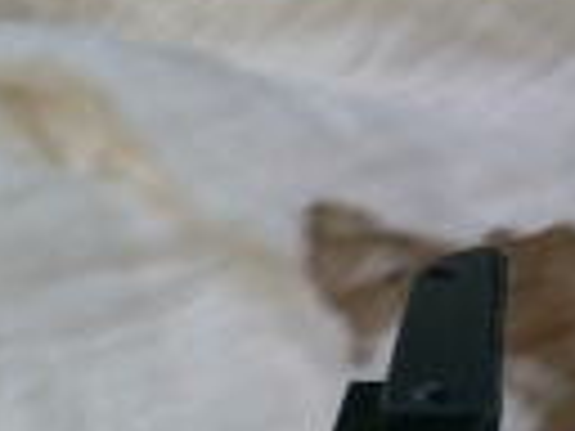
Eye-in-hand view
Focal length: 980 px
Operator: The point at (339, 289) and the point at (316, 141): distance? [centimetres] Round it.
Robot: 4 cm
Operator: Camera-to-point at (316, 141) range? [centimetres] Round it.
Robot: Roughly 19 cm from the viewpoint.
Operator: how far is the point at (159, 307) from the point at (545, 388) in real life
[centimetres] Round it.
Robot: That's roughly 7 cm.
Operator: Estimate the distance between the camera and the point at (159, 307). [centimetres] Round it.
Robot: The camera is 18 cm from the point at (159, 307).
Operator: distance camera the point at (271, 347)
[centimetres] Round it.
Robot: Estimated at 17 cm.
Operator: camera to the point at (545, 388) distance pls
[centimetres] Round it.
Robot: It's about 14 cm away.
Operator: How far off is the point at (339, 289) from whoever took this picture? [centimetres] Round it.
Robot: That's 17 cm.
